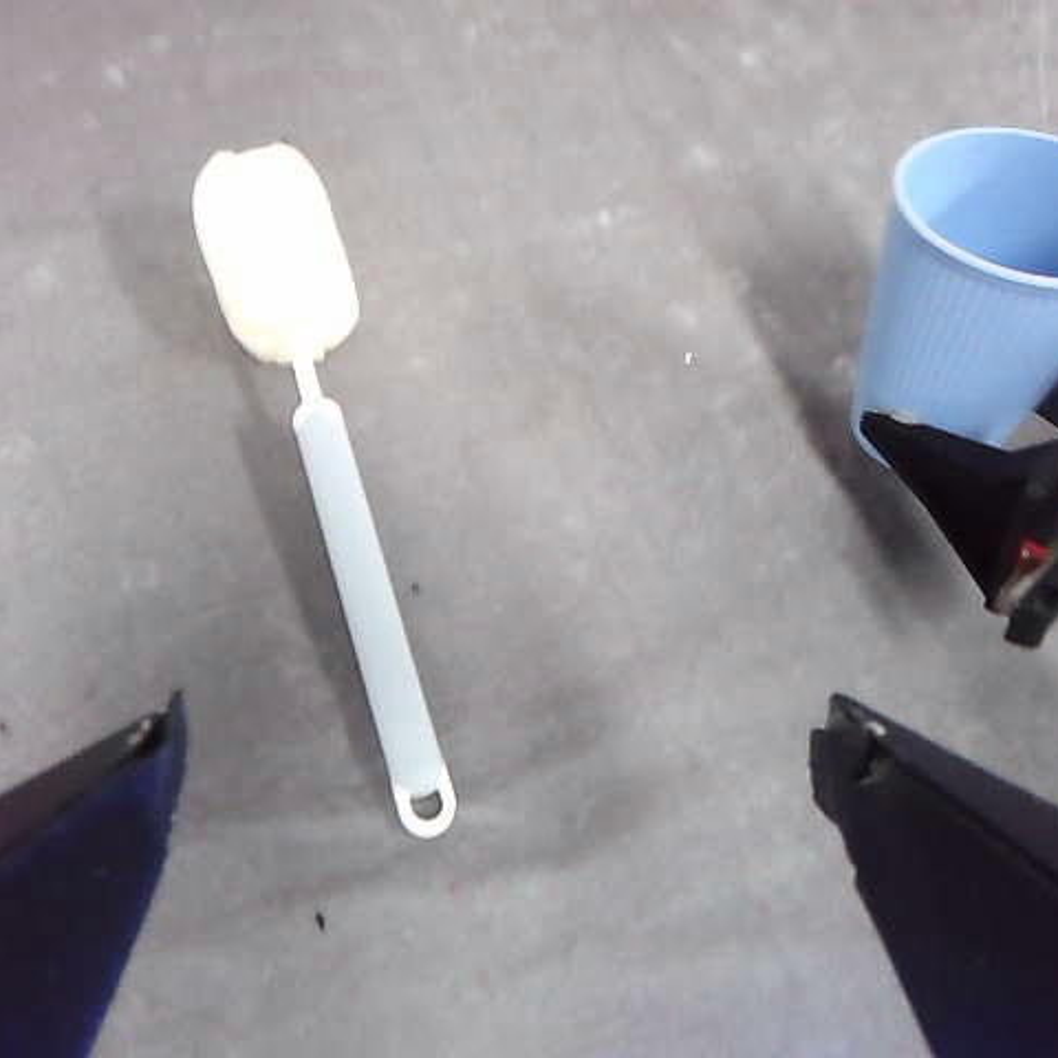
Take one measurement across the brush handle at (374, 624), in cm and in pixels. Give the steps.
True span ≈ 16.7 cm
Edge pixels: (310, 400), (434, 834)
Apparent span = √((434 - 310)² + (834 - 400)²) = 451 px
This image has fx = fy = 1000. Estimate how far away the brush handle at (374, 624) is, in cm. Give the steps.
Depth = focal length × true span / apparent span = 1000 × 16.7 / 451 = 37.0 cm
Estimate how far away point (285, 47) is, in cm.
51.5
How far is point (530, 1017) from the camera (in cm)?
31.3
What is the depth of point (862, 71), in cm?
58.0
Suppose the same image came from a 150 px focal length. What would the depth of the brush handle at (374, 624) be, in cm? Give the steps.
Depth = focal length × true span / apparent span = 150 × 16.7 / 451 = 5.6 cm
